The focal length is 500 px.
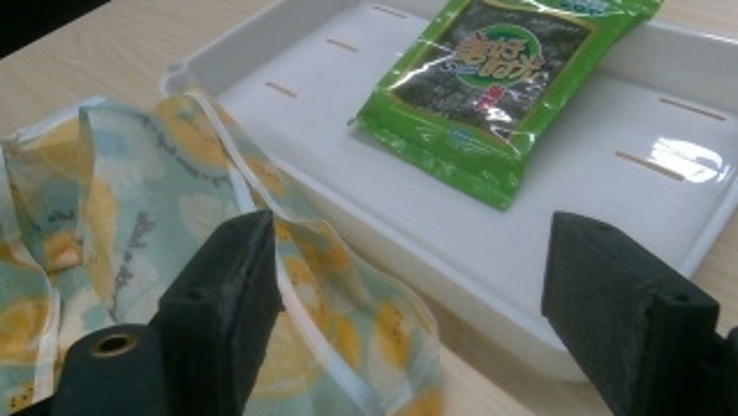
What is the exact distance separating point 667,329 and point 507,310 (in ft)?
0.394

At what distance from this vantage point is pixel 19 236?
0.855 feet

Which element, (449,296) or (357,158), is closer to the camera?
(449,296)

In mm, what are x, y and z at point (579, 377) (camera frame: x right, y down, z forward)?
(81, 66, 194)

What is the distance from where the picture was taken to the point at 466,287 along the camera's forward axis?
19.6cm

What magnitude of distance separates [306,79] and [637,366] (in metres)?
0.326

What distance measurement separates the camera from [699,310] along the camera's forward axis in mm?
67

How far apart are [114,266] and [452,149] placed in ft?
0.604

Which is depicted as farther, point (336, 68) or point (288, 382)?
point (336, 68)

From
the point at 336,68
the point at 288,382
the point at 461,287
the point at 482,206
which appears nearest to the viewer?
the point at 288,382

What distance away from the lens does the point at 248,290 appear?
80mm

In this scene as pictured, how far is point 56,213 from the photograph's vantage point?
27.3cm

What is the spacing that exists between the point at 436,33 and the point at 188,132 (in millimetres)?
181

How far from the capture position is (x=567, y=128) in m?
0.296

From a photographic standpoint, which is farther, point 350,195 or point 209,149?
point 350,195

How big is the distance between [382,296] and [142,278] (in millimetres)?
109

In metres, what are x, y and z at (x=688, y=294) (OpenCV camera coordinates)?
(0.044, 0.012, 0.070)

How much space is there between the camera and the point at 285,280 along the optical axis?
185 mm

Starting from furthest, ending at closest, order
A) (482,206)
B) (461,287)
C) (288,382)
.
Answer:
(482,206), (461,287), (288,382)

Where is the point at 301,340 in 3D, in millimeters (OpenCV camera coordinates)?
(-22, 44, 167)

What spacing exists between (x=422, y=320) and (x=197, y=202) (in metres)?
0.102

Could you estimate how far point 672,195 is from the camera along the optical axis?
0.841ft

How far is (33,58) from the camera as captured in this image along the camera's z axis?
0.454 metres
